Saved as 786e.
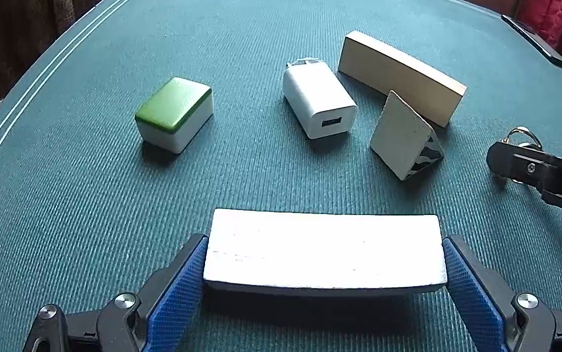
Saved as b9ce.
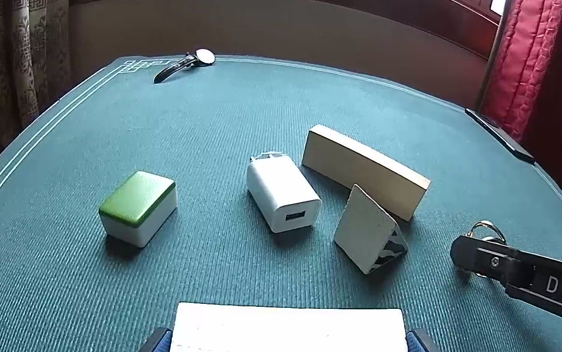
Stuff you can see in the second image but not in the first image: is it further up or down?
up
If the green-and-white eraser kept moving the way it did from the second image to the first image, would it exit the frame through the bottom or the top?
the top
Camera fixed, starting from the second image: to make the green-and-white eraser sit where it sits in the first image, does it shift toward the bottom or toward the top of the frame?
toward the top
